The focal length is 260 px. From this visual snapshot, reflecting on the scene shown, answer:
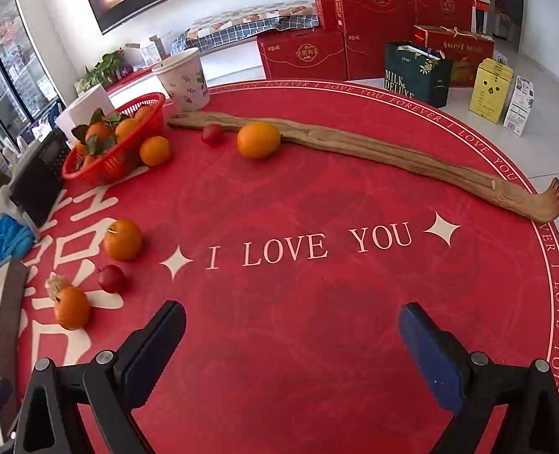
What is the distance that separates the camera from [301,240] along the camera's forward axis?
0.549 ft

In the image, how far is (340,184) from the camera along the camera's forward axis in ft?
0.621

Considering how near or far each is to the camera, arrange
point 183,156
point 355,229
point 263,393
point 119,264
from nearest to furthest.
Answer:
point 263,393 → point 355,229 → point 119,264 → point 183,156

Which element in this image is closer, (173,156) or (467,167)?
(467,167)

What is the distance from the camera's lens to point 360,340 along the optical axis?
123 millimetres

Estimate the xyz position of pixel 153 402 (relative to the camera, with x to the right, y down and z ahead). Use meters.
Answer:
(-0.081, 0.110, 0.120)

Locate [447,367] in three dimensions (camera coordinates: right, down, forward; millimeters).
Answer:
(53, 45, 59)

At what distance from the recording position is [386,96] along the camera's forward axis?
0.257 metres

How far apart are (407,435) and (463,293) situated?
3.45 inches

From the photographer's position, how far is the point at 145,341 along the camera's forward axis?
2.98 inches

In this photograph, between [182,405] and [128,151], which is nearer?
[182,405]

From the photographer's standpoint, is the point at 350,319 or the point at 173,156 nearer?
the point at 350,319

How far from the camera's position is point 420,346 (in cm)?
8.1

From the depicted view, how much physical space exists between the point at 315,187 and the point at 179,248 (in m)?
0.114

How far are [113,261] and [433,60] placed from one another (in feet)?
3.767

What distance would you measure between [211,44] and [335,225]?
4.750ft

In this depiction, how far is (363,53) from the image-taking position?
3.304ft

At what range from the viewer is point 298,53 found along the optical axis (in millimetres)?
1040

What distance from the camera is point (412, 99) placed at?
9.70 inches

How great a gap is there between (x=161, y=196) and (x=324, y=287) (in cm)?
17.4

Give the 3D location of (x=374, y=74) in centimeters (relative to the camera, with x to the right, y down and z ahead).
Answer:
(47.9, -78.9, 109.2)

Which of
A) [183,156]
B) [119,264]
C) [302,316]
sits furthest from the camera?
[183,156]

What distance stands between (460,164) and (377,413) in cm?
20.1
